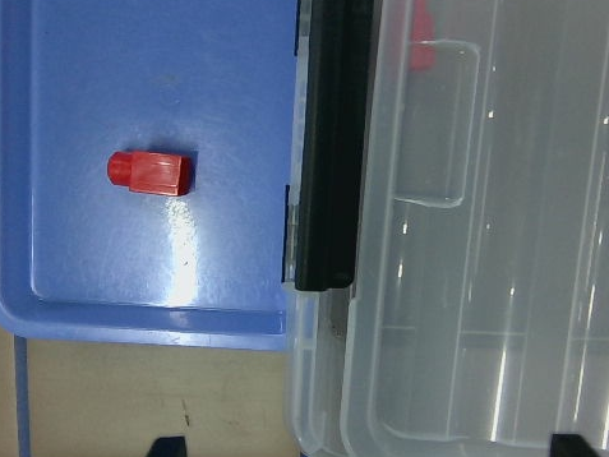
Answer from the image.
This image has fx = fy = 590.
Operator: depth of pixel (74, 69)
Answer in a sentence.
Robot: It's 47.2 centimetres away.
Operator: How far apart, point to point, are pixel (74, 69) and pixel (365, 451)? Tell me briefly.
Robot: Estimated: 35.9 centimetres.
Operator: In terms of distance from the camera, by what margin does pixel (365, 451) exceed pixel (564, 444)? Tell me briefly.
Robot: 19.1 centimetres farther.
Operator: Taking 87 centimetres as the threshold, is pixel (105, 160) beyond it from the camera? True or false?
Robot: False
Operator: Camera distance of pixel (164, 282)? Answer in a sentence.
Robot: That's 49.3 centimetres.
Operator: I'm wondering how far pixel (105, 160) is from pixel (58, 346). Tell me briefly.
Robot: Approximately 16.1 centimetres.
